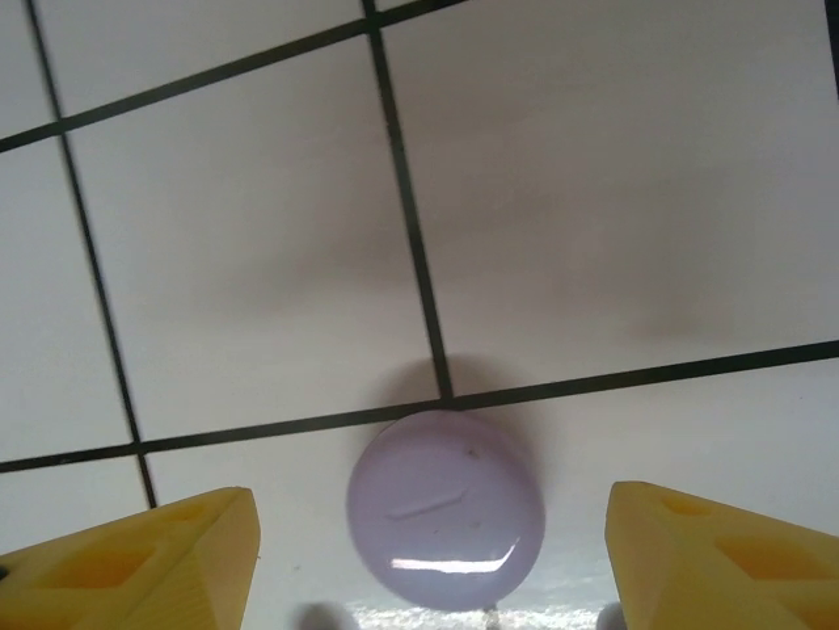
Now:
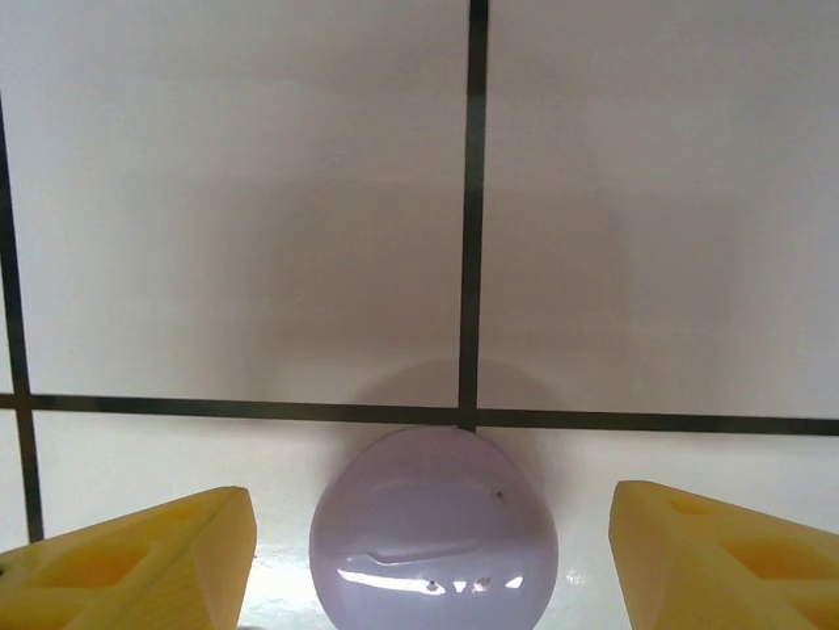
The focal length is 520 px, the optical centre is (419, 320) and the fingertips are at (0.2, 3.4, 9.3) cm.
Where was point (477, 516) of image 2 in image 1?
[456, 473]
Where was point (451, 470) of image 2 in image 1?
[429, 441]
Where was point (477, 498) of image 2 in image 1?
[452, 458]
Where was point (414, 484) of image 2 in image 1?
[402, 458]
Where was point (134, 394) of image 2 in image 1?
[210, 429]
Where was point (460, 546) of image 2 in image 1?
[446, 500]
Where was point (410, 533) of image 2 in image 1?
[407, 496]
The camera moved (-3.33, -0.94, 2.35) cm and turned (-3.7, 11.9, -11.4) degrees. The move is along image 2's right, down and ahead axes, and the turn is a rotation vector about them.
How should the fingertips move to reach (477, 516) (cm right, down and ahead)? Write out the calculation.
Same point in image 1: (456, 473)
Lens distortion: small
Corrected for the turn = (456, 473) rotated by (3.7, -11.9, 11.4) degrees = (321, 432)
Shift in x = 321 - 477 = -156 px
Pixels from centre = 321 - 419 = -98 px
Depth = (focal length * move right - pixels from centre * move ahead) / shift = (520 * (-3.33) - (-98) * 2.35) / (-156) = (-1731.6 - (-230.3)) / (-156) = -1501.3 / (-156) = 9.6 cm
Right of the camera = (x - centre x) * depth / focal length = (477 - 419) * 9.6 / 520 = 1.1 cm
Down from the camera = (y - centre y) * depth / focal length = (516 - 320) * 9.6 / 520 = 3.6 cm
From the fingertips = (right, down, depth) - fingertips = (1.1, 3.6, 9.6) - (0.2, 3.4, 9.3) = (0.9, 0.2, 0.3) cm
Between the fingers? yes
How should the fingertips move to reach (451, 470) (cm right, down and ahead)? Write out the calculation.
Same point in image 1: (429, 441)
Lens distortion: small
Corrected for the turn = (429, 441) rotated by (3.7, -11.9, 11.4) degrees = (300, 397)
Shift in x = 300 - 451 = -151 px
Pixels from centre = 300 - 419 = -119 px
Depth = (focal length * move right - pixels from centre * move ahead) / shift = (520 * (-3.33) - (-119) * 2.35) / (-151) = (-1731.6 - (-279.65)) / (-151) = -1451.95 / (-151) = 9.6 cm
Right of the camera = (x - centre x) * depth / focal length = (451 - 419) * 9.6 / 520 = 0.6 cm
Down from the camera = (y - centre y) * depth / focal length = (470 - 320) * 9.6 / 520 = 2.8 cm
From the fingertips = (right, down, depth) - fingertips = (0.6, 2.8, 9.6) - (0.2, 3.4, 9.3) = (0.4, -0.6, 0.3) cm
Between the fingers? maybe
